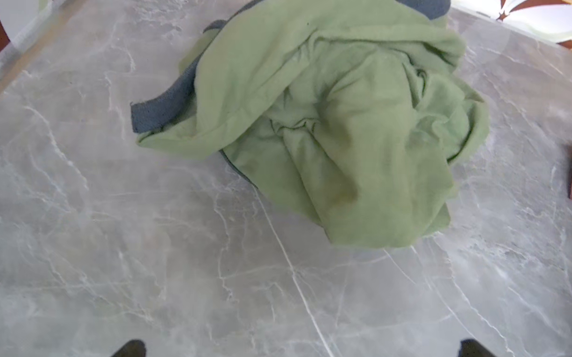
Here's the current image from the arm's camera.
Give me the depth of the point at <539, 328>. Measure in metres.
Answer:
0.227
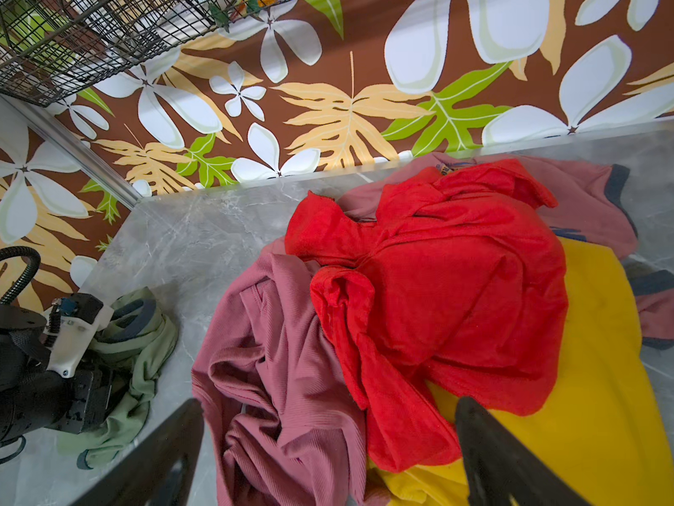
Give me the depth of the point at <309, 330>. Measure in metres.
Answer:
0.274
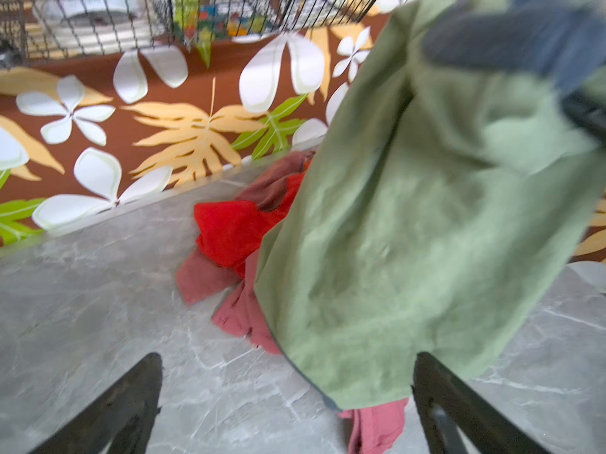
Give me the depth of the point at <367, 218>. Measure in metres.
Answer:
0.163
